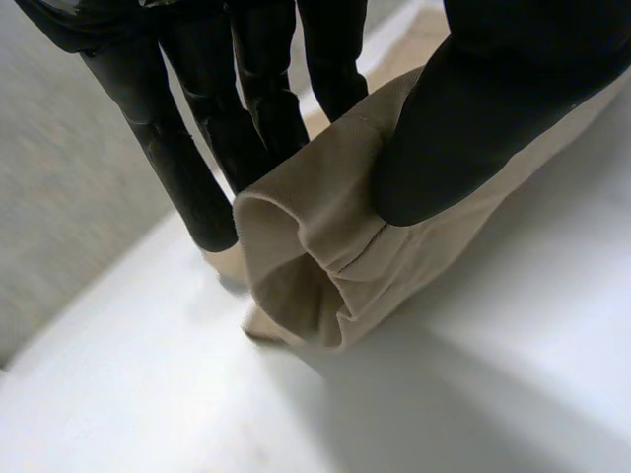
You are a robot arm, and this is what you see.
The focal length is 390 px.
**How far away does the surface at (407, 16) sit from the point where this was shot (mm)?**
779 mm

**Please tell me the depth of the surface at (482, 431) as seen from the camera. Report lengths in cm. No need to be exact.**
17 cm

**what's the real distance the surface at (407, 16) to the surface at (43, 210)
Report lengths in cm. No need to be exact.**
77 cm

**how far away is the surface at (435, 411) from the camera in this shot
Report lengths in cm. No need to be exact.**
19 cm

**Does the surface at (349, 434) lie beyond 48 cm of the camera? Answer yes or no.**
no

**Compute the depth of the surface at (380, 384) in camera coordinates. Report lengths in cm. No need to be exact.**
21 cm

